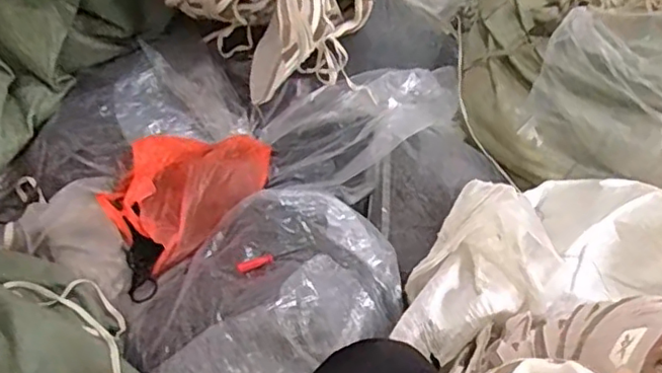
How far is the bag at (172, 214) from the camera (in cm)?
94.8
